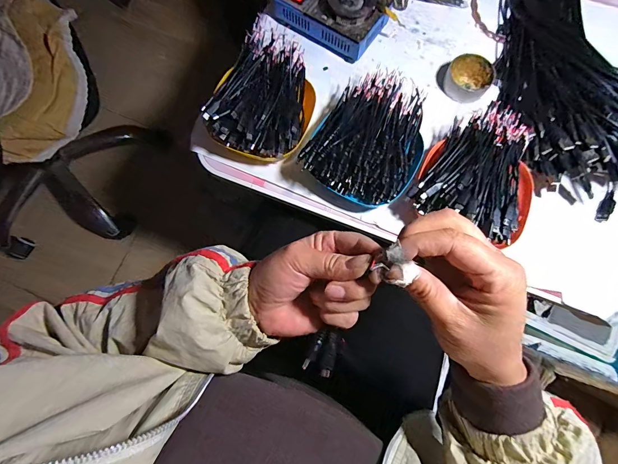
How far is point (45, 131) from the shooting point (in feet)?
1.89

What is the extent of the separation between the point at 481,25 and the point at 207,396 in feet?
2.02

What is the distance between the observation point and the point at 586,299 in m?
0.41

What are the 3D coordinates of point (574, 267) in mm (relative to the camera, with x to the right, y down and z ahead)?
(342, 46, 424)

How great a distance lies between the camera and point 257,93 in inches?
17.03

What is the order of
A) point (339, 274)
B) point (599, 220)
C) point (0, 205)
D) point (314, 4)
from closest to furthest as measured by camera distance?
point (339, 274) < point (599, 220) < point (314, 4) < point (0, 205)

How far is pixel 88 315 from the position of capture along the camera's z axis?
0.31 meters

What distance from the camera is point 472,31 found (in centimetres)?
50.8

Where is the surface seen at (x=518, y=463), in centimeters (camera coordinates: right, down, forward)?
(15.1, 16.7, 23.8)

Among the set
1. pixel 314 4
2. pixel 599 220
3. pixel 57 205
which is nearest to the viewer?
pixel 599 220

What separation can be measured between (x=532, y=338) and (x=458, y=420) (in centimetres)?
50.5

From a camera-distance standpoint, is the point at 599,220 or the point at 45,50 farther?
the point at 45,50

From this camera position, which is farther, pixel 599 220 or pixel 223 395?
pixel 599 220

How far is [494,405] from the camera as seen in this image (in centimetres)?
23.4

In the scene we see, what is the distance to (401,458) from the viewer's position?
26.6 centimetres

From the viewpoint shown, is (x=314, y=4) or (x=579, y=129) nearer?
(x=579, y=129)

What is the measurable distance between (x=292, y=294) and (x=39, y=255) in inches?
42.63

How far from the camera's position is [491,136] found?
396mm

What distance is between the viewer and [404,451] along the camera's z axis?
27.9 centimetres

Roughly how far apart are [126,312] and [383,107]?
0.37 metres

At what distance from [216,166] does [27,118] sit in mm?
360

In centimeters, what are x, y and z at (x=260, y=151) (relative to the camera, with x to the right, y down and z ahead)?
(-6.2, -10.3, 41.8)

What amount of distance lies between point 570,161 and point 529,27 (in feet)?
0.73
